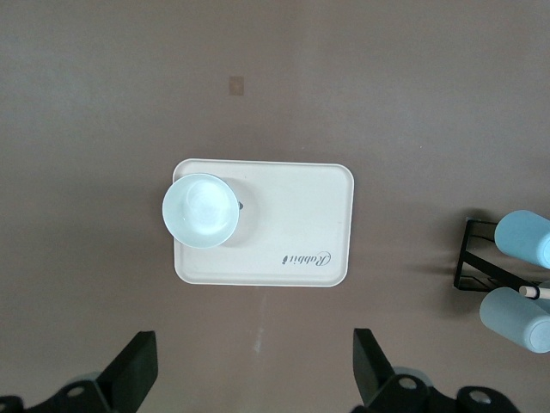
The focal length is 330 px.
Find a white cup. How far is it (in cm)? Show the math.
Location: (199, 209)
Endpoints: (162, 211), (239, 211)
Size in pixels = 239 − 162 = 77 px
Actual size ≈ 11.9 cm
Distance = focal length × actual size / size in pixels = 330 × 11.9 / 77 = 51.0 cm
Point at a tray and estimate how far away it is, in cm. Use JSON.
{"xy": [292, 207], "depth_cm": 57.8}
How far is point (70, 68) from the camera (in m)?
0.53
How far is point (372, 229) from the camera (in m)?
0.59
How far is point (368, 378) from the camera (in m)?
0.12
